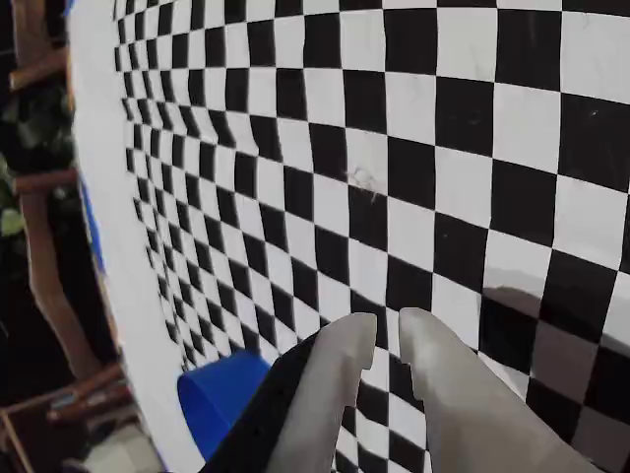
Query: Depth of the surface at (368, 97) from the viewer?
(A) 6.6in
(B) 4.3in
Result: (A)
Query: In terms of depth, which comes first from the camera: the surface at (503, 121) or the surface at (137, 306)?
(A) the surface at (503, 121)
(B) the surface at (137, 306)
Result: (A)
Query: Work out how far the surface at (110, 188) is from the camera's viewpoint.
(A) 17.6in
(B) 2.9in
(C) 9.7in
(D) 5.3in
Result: (A)
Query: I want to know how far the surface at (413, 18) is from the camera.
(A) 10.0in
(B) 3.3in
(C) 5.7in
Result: (C)
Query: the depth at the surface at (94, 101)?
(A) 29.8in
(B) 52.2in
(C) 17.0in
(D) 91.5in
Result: (C)
